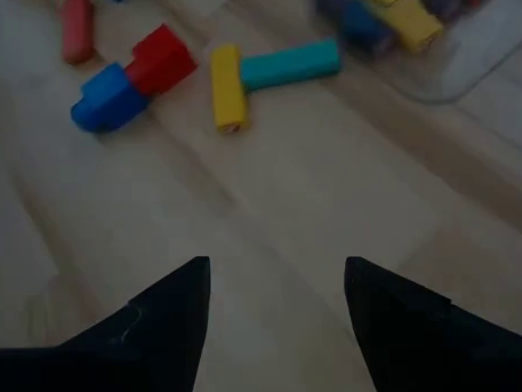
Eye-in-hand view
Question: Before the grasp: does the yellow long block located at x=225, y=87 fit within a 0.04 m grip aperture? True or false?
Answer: True.

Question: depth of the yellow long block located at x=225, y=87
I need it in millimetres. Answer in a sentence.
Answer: The yellow long block located at x=225, y=87 is at a depth of 291 mm.

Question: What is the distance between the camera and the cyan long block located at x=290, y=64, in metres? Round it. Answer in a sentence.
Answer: The depth of the cyan long block located at x=290, y=64 is 0.28 m.

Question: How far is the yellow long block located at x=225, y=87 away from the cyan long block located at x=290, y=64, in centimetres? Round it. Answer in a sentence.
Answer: Going straight from the yellow long block located at x=225, y=87 to the cyan long block located at x=290, y=64 covers 5 cm.

